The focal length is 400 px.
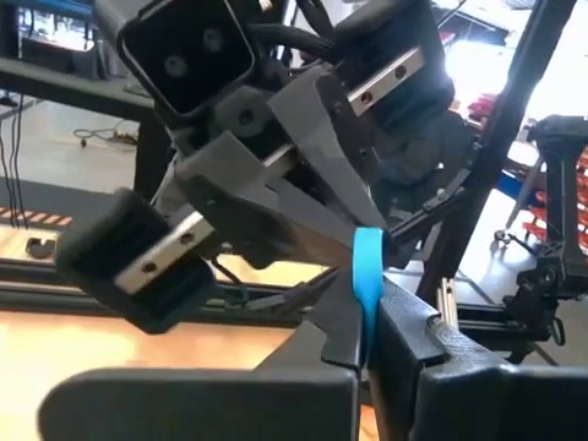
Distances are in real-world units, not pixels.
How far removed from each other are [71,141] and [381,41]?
366.8 centimetres

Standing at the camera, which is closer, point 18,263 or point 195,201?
point 195,201

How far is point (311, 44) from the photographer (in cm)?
18.0

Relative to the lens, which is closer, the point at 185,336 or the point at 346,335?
the point at 346,335

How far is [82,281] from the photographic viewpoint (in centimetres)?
16.2

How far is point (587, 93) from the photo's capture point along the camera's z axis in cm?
373.7

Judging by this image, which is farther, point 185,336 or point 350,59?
point 185,336

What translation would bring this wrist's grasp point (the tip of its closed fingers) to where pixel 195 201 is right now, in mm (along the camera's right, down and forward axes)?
(-56, -27, 48)

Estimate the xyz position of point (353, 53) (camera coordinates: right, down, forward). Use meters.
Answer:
(0.028, -0.077, 0.182)

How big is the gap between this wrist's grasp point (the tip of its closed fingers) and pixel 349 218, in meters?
0.03

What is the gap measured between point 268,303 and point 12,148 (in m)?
3.10

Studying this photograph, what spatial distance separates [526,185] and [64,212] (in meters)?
3.41

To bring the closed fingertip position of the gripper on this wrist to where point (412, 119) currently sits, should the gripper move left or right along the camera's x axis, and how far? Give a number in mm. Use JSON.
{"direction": "right", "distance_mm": 42}

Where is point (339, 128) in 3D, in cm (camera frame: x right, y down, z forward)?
(1.9, -3.9, 16.5)

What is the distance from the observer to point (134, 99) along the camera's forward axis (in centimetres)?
94.7

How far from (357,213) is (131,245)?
0.328 feet

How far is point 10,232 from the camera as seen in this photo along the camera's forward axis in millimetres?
586

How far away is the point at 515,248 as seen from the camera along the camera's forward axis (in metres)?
3.41

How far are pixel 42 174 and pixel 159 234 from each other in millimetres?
2943

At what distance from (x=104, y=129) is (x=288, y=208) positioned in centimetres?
405.7

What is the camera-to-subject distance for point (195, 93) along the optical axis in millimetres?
174

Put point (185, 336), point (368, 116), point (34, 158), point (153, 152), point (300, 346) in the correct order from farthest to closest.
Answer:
point (34, 158), point (153, 152), point (185, 336), point (368, 116), point (300, 346)

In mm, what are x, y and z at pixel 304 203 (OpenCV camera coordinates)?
(4, -6, 133)

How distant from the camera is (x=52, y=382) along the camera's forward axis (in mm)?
385

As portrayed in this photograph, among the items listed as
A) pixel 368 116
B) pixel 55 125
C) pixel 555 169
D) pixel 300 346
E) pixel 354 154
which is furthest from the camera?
pixel 55 125

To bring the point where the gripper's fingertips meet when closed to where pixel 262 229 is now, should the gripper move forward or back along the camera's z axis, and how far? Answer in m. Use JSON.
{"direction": "forward", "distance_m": 0.054}

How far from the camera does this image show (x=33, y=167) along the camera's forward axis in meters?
2.72
